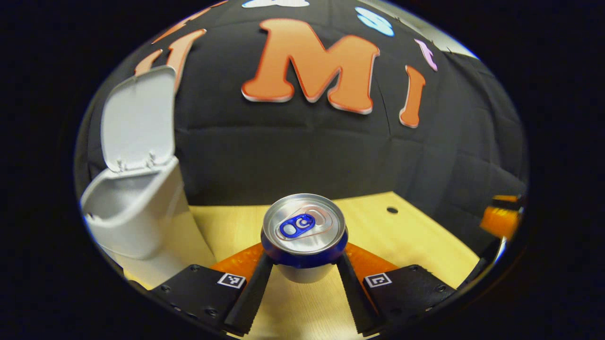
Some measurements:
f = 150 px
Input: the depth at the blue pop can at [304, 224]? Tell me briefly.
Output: About 9.3 cm.
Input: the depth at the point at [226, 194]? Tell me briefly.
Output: About 44.1 cm.
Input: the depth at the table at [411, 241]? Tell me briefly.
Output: About 33.5 cm.
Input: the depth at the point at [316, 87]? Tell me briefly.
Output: About 34.6 cm.
